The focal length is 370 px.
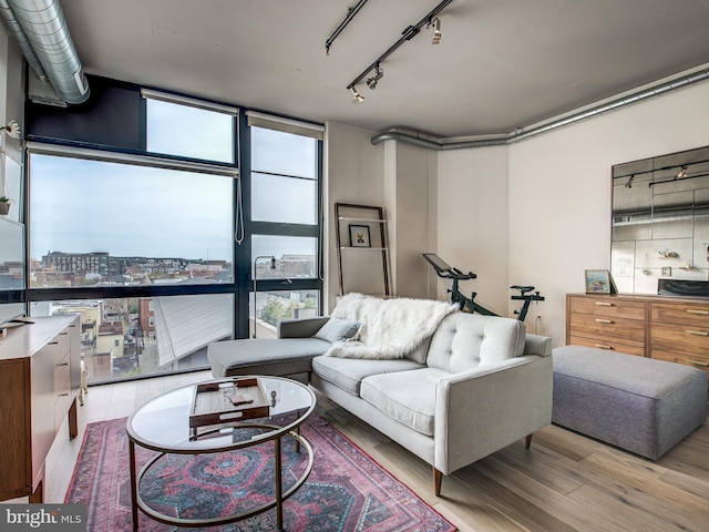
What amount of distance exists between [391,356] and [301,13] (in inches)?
98.5

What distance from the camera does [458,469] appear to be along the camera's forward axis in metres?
1.84

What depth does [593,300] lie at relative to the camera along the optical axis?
3396mm

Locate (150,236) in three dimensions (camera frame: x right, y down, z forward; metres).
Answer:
(-2.04, -0.29, 3.66)

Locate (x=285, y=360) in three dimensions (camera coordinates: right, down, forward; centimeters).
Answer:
(-53, 72, 280)

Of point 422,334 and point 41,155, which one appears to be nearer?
point 422,334

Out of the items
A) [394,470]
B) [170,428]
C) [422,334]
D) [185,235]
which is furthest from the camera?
[185,235]

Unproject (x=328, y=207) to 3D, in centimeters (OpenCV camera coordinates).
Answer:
(-32, -71, 447)

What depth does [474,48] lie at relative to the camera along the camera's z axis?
2.94 metres

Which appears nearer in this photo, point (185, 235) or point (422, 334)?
point (422, 334)

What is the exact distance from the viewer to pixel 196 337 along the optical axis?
3895mm

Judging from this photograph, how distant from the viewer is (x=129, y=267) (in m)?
3.54

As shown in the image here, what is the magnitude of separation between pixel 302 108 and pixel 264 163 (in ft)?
2.50

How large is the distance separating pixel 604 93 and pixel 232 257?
13.9 feet

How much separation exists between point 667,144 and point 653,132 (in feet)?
0.57

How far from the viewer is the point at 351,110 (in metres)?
4.15

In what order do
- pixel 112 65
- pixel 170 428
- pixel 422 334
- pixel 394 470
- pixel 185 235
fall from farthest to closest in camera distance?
pixel 185 235 > pixel 112 65 > pixel 422 334 > pixel 394 470 > pixel 170 428

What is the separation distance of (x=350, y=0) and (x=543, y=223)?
326 cm

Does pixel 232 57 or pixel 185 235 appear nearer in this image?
pixel 232 57

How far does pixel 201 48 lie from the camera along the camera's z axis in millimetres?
2938

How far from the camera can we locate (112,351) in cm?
352

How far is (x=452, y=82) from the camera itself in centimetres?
351

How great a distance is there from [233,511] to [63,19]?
3.00m
